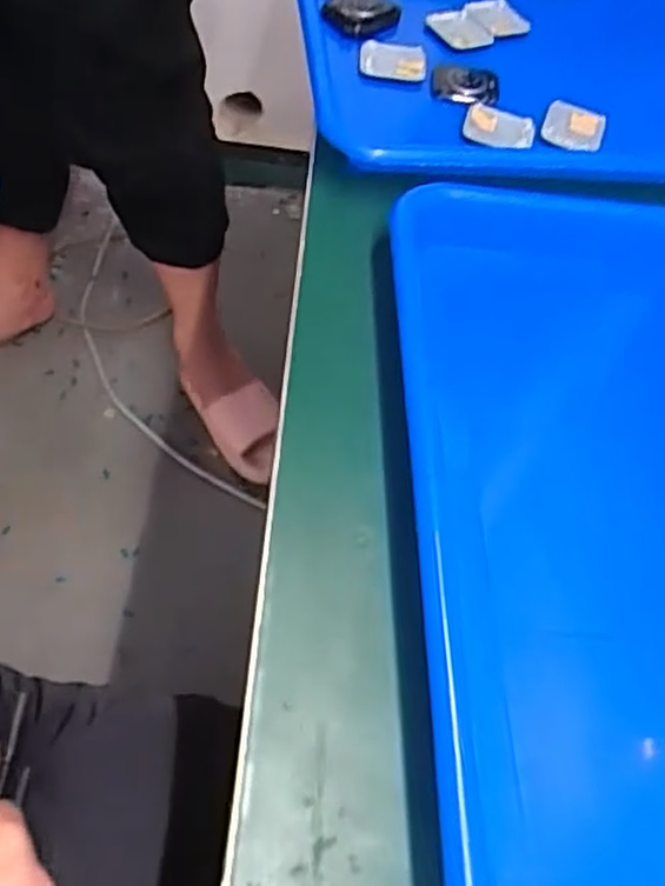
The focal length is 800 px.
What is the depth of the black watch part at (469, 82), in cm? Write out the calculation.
Endpoints: (430, 81), (499, 87)
Actual size ≈ 4.1 cm
Size in the image = √((499 − 430)² + (87 − 81)²) = 69 px
Distance from the camera = focal length × actual size / size in the image = 800 × 4.1 / 69 = 47.5 cm
